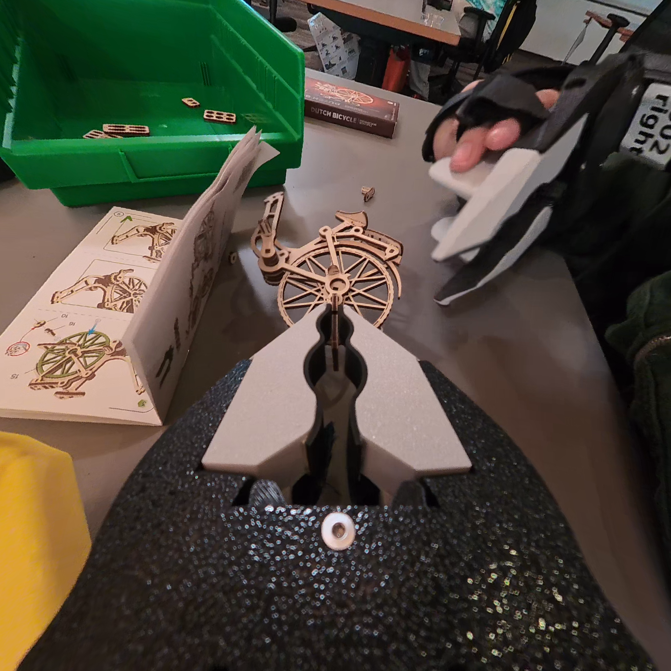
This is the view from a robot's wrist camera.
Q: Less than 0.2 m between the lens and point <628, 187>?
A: no
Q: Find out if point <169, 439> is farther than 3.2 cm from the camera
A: yes
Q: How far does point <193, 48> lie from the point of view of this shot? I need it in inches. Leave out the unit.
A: 14.5
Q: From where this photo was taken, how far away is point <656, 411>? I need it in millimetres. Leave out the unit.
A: 155
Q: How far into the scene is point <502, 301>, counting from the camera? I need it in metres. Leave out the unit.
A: 0.250
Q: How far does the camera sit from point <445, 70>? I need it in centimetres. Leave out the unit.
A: 275.1
